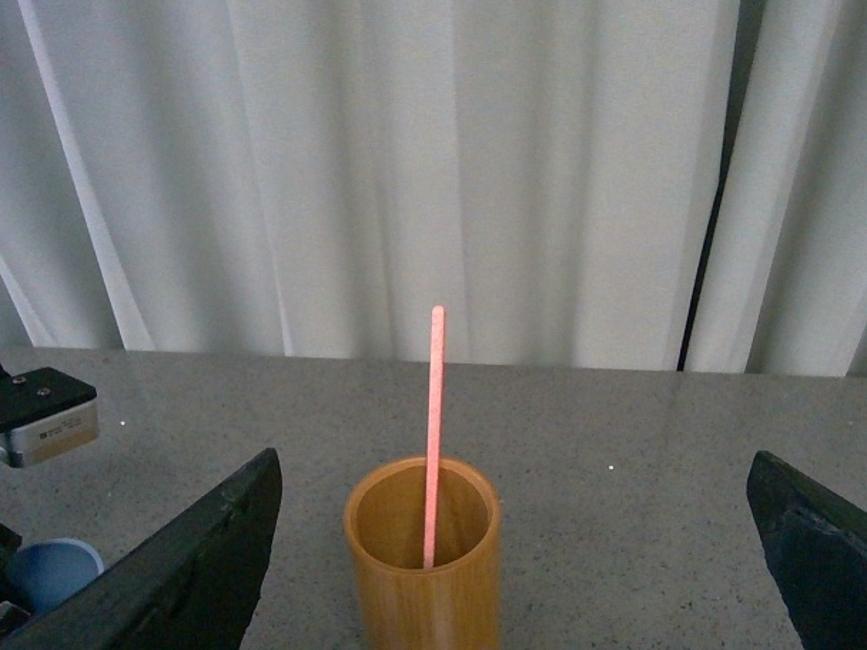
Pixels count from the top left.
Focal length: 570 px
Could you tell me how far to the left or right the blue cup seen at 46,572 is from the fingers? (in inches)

Best guess: 9.2 inches to the left.

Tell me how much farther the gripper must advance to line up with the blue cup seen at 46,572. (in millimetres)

About 127 millimetres.

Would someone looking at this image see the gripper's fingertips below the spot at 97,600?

No.

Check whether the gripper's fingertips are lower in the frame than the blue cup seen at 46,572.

No.

